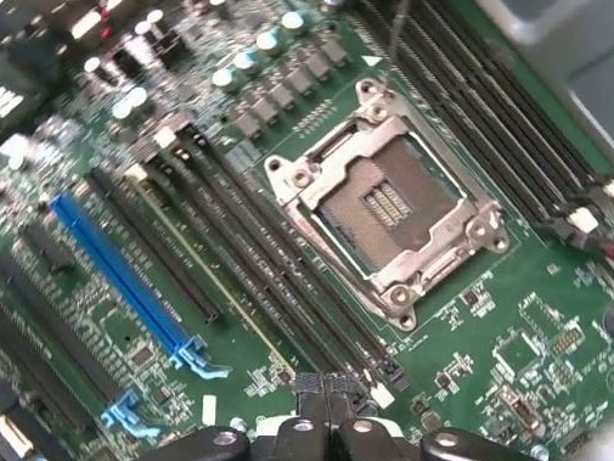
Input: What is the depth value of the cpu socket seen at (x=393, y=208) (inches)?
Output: 8.8 inches
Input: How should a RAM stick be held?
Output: By its edges, avoiding the contacts.
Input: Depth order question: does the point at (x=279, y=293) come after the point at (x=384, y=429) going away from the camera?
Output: yes
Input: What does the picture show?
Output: A robot gripper is positioned over a green computer motherboard with a metal-framed CPU socket and several long slots.
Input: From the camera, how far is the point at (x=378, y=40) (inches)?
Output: 8.8 inches
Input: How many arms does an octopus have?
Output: Eight arms.
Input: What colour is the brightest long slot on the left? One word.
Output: Blue
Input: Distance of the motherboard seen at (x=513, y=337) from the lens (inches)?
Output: 8.8 inches
